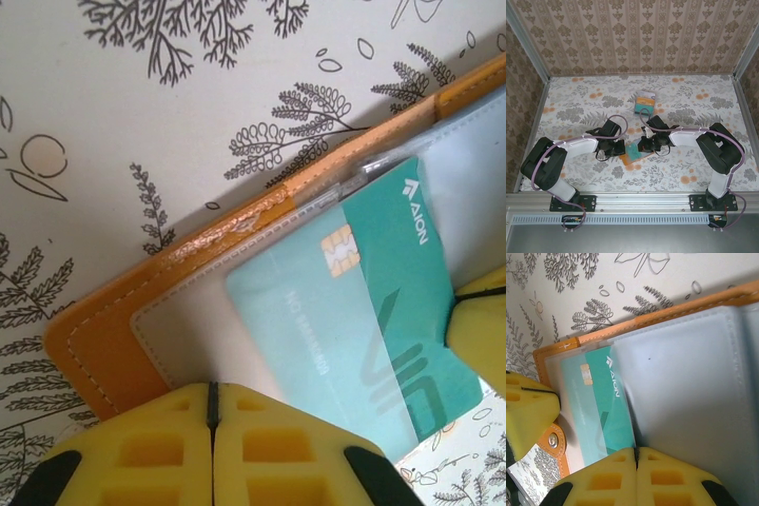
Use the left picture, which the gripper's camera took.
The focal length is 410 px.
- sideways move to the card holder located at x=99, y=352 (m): left by 0.023
